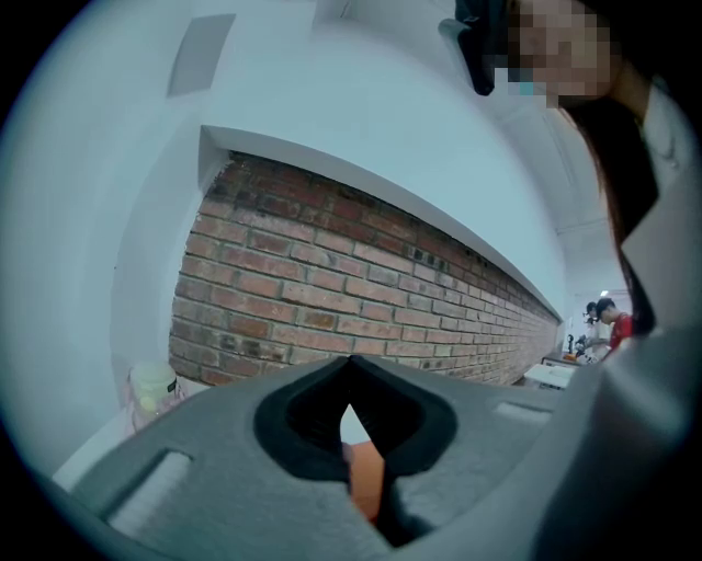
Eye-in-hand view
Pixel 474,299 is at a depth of 28.5 inches.
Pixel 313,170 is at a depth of 16.1 inches.
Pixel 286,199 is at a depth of 17.6 inches.
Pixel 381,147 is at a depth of 15.3 inches.
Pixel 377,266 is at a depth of 21.2 inches.
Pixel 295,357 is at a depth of 17.2 inches.
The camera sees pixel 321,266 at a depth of 18.7 inches.
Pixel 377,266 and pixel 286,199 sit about 13.9 inches from each other.
